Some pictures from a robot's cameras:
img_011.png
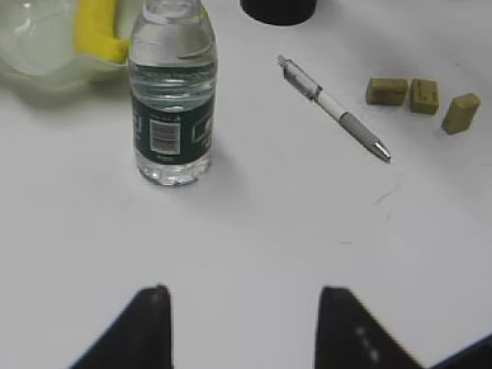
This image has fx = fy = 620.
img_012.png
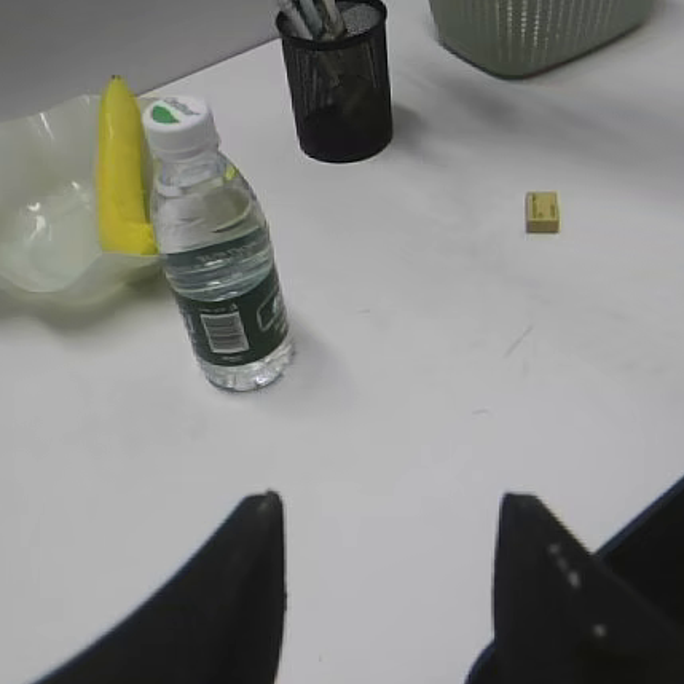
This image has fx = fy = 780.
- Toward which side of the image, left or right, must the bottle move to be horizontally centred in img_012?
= right
